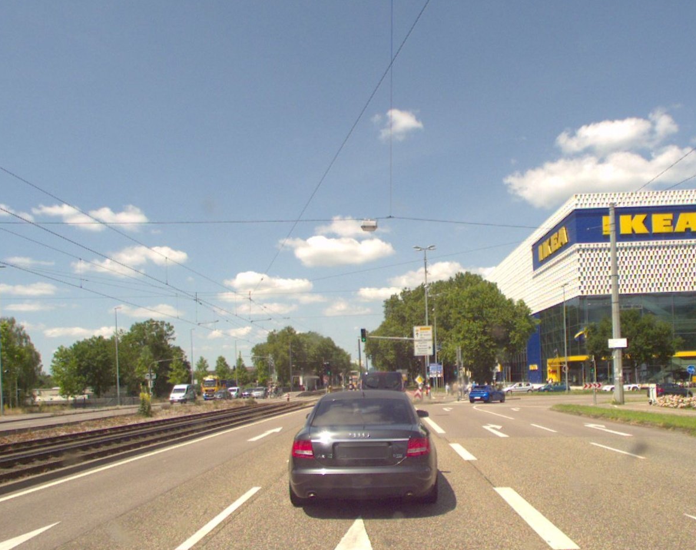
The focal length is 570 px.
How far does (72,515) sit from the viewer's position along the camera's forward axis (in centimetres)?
665

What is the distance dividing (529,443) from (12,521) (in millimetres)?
10686

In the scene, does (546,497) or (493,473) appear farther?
(493,473)

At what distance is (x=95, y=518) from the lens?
6534 mm

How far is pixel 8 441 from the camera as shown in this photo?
62.5 ft

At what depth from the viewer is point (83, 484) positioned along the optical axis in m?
8.78

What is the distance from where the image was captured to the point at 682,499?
656cm

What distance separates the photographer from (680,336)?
77209 millimetres

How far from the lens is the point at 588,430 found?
16254 millimetres

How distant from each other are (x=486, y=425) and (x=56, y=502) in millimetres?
14481

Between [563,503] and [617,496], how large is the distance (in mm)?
867

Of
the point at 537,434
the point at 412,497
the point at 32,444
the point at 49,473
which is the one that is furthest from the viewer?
the point at 32,444

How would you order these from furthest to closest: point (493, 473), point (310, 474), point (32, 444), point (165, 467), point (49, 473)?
point (32, 444)
point (49, 473)
point (165, 467)
point (493, 473)
point (310, 474)

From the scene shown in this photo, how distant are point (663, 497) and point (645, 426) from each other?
12755mm

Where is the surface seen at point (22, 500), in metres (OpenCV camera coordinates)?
(-4.44, 3.05, 7.61)

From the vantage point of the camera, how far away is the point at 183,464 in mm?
10754

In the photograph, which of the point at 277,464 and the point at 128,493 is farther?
the point at 277,464

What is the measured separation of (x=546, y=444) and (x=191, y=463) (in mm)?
7993

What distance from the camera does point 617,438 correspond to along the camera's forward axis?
551 inches

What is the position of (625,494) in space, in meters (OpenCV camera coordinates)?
(3.62, 2.79, 6.90)

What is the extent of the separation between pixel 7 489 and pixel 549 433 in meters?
13.4

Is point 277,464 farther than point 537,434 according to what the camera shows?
No

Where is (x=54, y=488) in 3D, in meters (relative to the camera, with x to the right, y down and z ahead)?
(-4.49, 3.23, 8.55)
